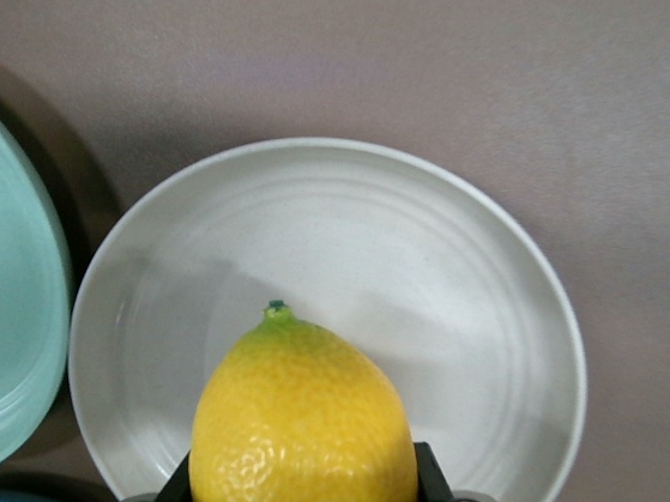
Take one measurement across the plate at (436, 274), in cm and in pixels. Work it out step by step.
Real size: about 19.7 cm
Edges: (76, 309), (582, 340)
Apparent size = sqrt((582 - 76)^2 + (340 - 309)^2) = 507 px
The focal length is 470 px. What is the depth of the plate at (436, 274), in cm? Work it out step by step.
Depth = focal length * real size / apparent size = 470 * 19.7 / 507 = 18.3 cm
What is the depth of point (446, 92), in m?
0.174
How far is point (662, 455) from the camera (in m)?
0.208
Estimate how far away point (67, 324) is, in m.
0.195
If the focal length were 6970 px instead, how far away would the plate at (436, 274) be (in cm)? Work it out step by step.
Depth = focal length * real size / apparent size = 6970 * 19.7 / 507 = 270.8 cm
